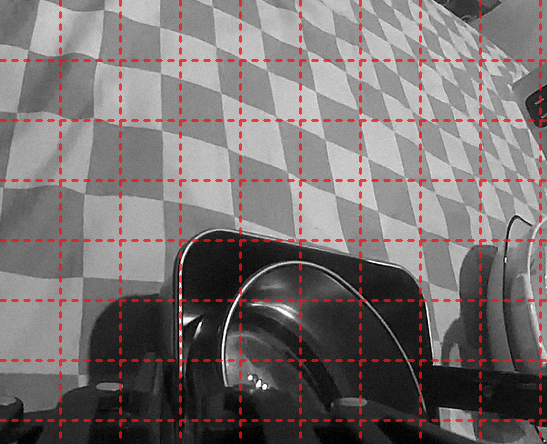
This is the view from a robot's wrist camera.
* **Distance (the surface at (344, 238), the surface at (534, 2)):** 94.0 cm
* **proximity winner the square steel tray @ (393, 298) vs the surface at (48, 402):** The surface at (48, 402)
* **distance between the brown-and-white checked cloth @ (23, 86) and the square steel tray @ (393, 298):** 19.9 cm
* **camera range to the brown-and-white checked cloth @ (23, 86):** 20.4 cm
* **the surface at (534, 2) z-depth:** 88.5 cm
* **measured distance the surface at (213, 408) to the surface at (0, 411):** 4.6 cm
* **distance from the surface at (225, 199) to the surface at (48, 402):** 13.0 cm
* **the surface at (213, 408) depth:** 10.3 cm
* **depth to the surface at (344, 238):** 28.7 cm
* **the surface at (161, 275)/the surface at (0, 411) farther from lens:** The surface at (161, 275)
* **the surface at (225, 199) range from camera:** 24.6 cm
